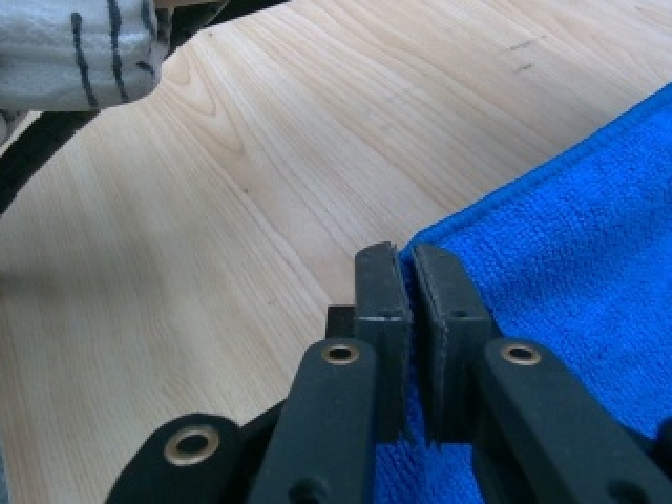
Is the surface at (416, 82) less than 0.1 meters out from the lens?
no
Guess how far the surface at (82, 366) is from the lens.
0.171 meters
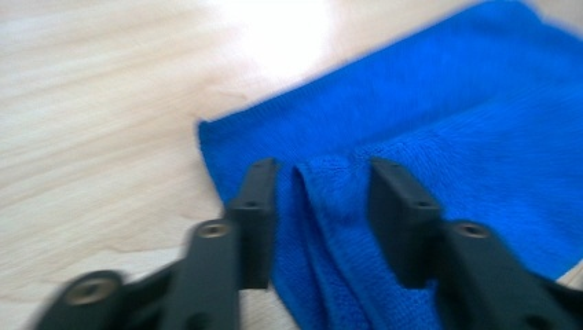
Is the surface at (436, 41) less than 0.35 meters out from the lens?
yes
Guess how far the surface at (14, 48) is from the lens.
0.170 meters
